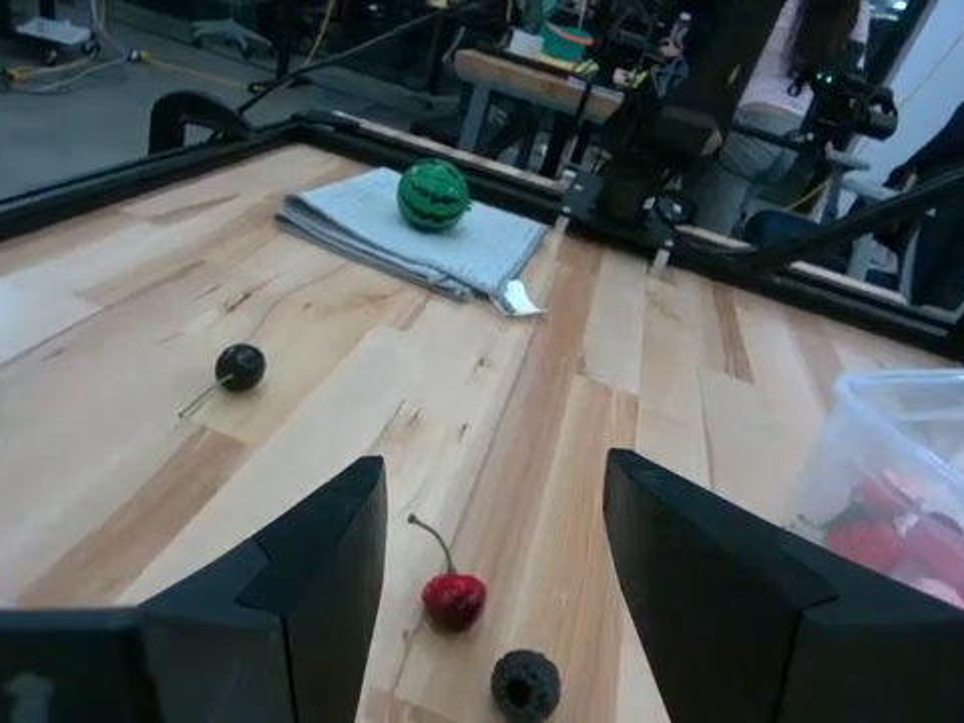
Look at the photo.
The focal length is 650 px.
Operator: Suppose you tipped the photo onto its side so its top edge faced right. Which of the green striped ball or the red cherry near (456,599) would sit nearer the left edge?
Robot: the red cherry
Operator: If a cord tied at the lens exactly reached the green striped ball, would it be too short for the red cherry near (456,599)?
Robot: no
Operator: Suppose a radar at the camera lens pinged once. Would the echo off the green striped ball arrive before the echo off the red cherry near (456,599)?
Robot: no
